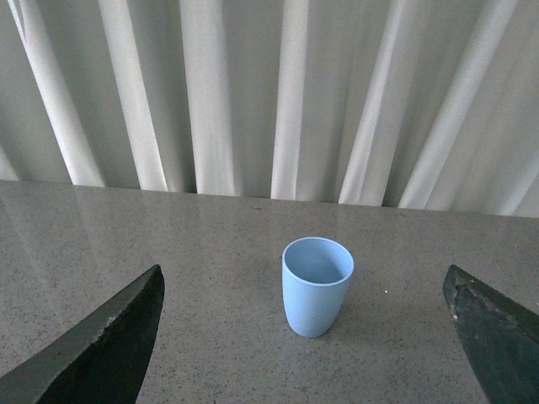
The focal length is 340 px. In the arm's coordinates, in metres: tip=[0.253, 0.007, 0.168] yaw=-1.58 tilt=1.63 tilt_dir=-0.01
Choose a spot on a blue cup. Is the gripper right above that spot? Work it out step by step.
Blue cup: pixel (316, 285)
Spot straight below the gripper: below the picture
Gap right in the picture ≈ 0.042 m
Gap up in the picture ≈ 0.182 m
Picture right, in the arm's axes = (cos(yaw), sin(yaw)) = (cos(-1.58), sin(-1.58)) = (-0.009, -1.000)
Picture up, in the arm's axes = (-sin(yaw), cos(yaw)) = (1.000, -0.009)
Move = gap right × picture right + gap up × picture up = 0.042 × (-0.009, -1.000) + 0.182 × (1.000, -0.009) = (0.182, -0.044) m
Target = tip + move = (0.253, 0.007) + (0.182, -0.044) = (0.435, -0.037) m
Length of the move = √(0.182² + (-0.044)²) = 0.187 m
Lined up (within 0.02 m)? 0.187 ≥ 0.02, so no
